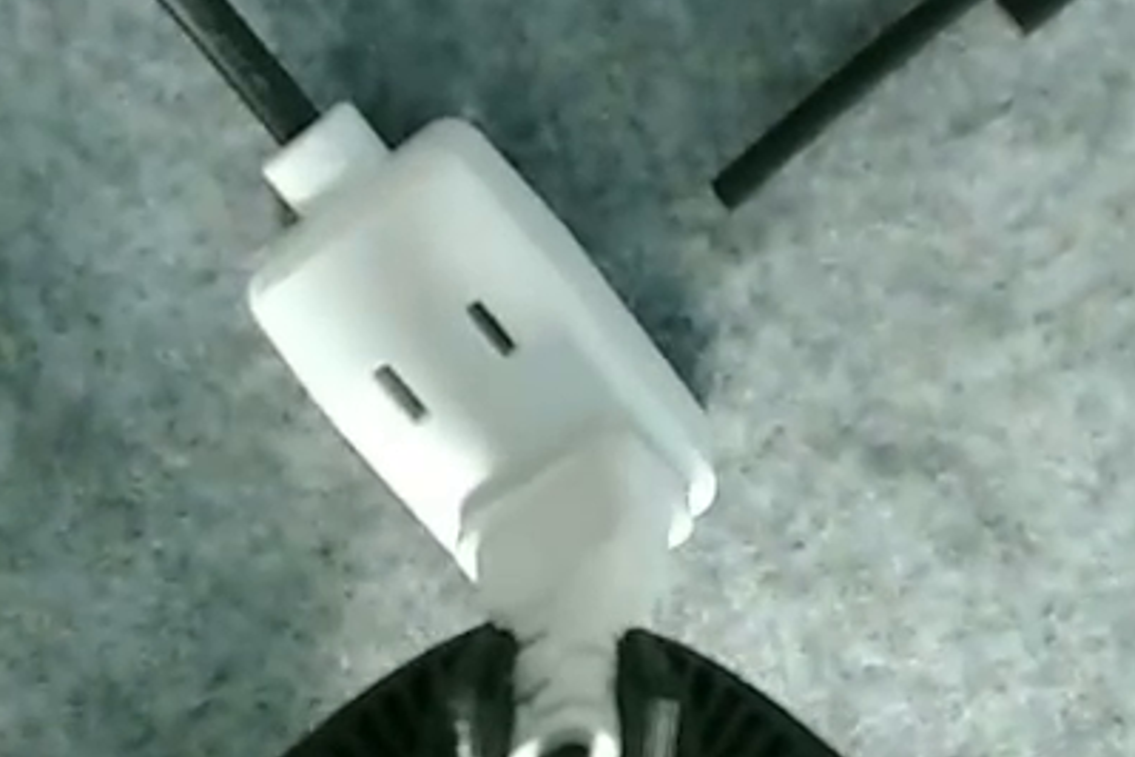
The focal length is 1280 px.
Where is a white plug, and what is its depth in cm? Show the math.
Location: (442, 317)
Edge pixels: (389, 484), (649, 343)
Size in pixels = √((649 - 389)² + (484 - 343)²) = 296 px
True size ≈ 3.0 cm
Depth = focal length × true size / size in pixels = 1280 × 3.0 / 296 = 13.0 cm
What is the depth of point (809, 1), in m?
0.11
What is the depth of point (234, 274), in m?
0.13
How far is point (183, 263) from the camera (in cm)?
12.8
